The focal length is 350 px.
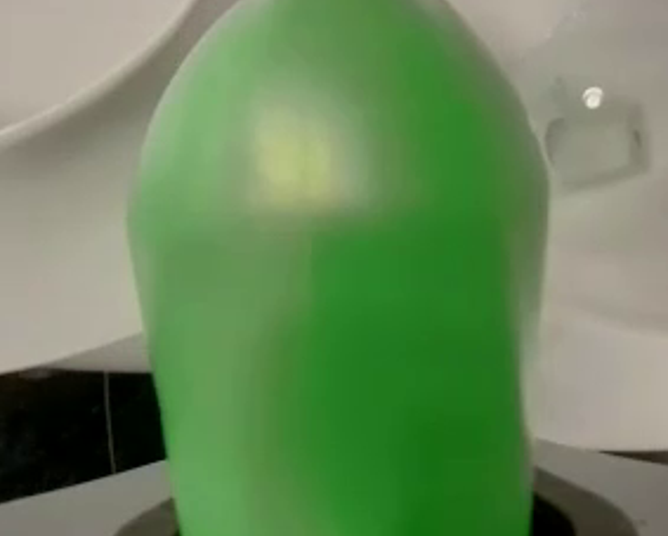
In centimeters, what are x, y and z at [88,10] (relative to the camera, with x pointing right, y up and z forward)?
(-12.9, 12.9, 13.8)

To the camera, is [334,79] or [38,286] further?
[38,286]

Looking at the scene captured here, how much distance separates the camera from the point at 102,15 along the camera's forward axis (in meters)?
0.142

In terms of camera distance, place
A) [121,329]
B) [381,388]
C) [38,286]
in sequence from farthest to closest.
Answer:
[121,329], [38,286], [381,388]

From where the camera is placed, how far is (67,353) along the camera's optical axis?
12.4 centimetres

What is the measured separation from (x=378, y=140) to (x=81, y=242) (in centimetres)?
12.5

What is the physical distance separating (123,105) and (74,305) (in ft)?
0.257

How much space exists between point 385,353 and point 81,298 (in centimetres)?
13.0

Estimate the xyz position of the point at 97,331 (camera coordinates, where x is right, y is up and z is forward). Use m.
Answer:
(-0.095, -0.026, 0.130)

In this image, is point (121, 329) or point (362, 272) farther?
point (121, 329)

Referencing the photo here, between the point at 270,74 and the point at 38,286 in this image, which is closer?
the point at 270,74

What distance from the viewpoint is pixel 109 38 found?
0.481ft

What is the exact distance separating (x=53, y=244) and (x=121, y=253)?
0.026m

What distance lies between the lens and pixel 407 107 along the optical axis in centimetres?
4.9

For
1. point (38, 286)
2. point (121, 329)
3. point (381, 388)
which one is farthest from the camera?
point (121, 329)

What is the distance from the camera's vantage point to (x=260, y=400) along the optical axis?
0.162ft

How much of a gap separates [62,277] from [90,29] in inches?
5.03

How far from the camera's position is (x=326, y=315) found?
0.047 metres

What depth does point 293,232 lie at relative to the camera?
4.8 cm

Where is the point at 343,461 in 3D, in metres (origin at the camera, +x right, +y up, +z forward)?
(0.001, -0.027, 0.046)

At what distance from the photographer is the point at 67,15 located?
0.434 ft

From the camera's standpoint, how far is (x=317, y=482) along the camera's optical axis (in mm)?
47
